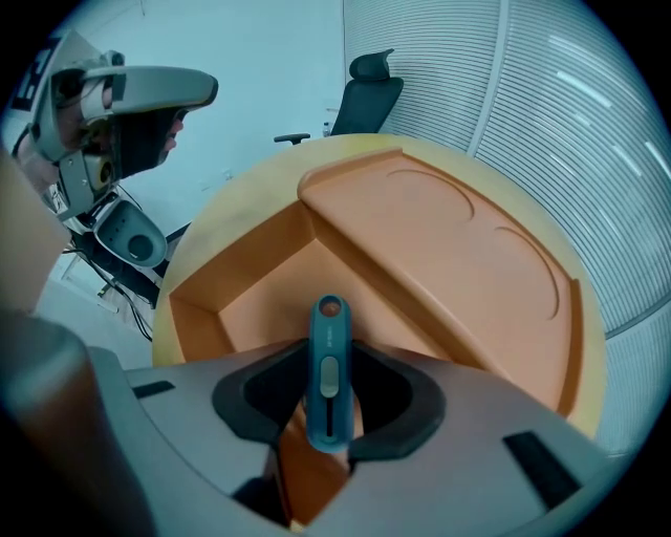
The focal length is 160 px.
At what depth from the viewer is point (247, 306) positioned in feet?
0.450

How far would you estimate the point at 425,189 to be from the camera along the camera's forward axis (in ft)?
0.409

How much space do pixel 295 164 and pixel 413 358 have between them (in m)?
0.388

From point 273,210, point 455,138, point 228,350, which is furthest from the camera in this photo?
point 455,138

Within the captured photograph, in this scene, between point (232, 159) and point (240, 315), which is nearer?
point (240, 315)

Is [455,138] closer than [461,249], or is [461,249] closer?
[461,249]

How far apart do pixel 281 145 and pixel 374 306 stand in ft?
5.595

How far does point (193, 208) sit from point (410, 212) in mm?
1931

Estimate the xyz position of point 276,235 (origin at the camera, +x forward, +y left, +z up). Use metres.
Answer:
(0.136, 0.053, 0.027)

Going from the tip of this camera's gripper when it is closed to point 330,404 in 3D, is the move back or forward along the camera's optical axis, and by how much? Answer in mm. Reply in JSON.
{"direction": "back", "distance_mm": 28}

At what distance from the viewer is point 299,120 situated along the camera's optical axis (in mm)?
1124

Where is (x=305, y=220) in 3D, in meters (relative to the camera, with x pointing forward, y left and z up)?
(0.148, 0.028, 0.043)

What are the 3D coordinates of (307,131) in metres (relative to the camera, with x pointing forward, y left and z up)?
(1.243, 0.260, 1.285)

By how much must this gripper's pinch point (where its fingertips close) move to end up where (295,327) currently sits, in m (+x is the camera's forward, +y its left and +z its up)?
(0.019, 0.026, 0.001)

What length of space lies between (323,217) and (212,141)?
1636 millimetres

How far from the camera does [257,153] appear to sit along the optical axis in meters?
1.202

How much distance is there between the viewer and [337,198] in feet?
0.384

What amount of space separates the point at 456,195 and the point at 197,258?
30.7cm

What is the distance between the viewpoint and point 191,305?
0.351ft

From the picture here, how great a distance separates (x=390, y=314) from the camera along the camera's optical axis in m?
0.124

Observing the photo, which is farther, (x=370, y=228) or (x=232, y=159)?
(x=232, y=159)

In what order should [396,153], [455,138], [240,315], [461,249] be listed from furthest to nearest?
1. [455,138]
2. [396,153]
3. [240,315]
4. [461,249]

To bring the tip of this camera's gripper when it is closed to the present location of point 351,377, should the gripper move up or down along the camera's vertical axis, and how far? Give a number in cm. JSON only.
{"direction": "down", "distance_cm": 1.9}

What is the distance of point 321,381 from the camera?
0.085 metres

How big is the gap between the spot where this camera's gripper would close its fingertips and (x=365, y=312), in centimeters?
4.1

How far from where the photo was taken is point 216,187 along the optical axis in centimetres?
122.7

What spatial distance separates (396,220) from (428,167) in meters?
0.113
